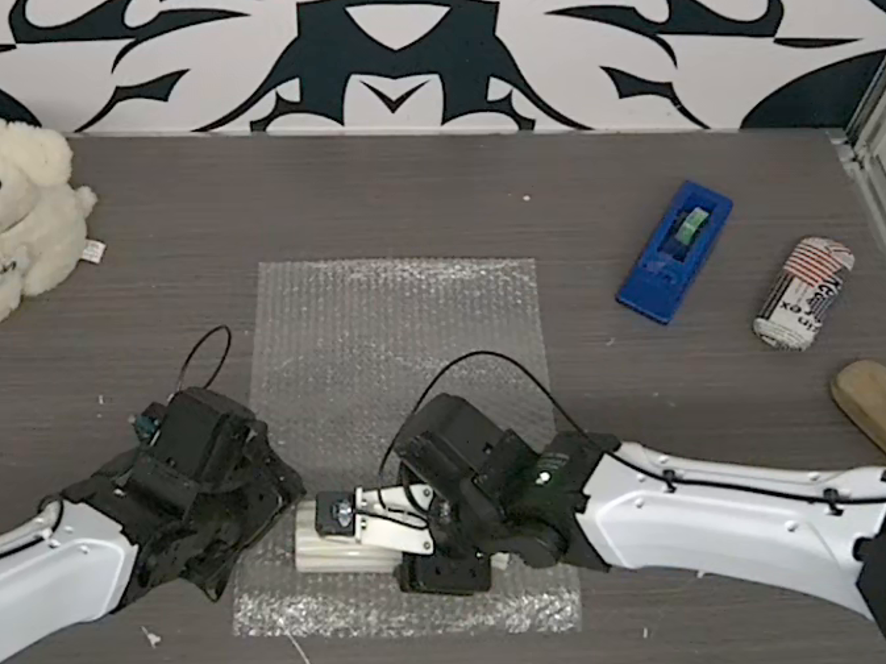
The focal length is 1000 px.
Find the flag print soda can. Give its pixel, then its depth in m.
(794, 307), 1.029 m
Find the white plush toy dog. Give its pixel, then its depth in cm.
(1, 199), 94.5 cm
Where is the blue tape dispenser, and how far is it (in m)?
(676, 253), 1.055 m
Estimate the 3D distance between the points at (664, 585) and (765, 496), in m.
0.390
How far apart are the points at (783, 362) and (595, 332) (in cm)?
18.9
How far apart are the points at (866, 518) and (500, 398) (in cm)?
51.6
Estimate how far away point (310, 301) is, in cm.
107.3
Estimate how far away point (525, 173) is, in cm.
127.3
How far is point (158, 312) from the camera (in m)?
1.066
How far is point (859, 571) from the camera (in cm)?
47.7
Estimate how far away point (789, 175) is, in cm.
122.1
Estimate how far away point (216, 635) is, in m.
0.860
